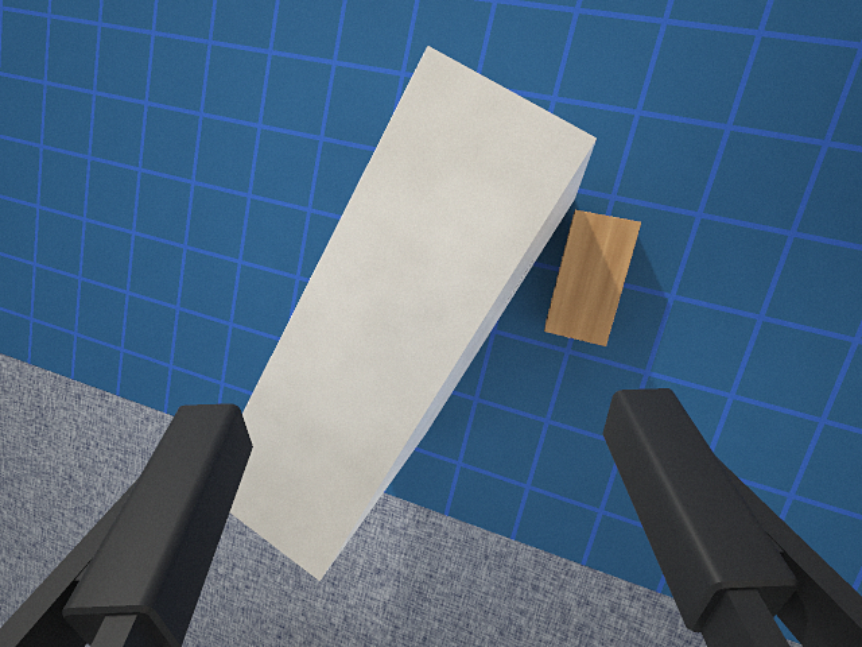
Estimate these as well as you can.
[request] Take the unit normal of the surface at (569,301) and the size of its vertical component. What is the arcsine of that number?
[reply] About 90°.
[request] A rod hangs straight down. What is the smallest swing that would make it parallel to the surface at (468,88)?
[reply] About 90°.
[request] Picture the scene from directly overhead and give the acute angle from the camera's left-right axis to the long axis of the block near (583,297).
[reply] About 78°.
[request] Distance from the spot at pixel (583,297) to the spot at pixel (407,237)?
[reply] About 17 cm.
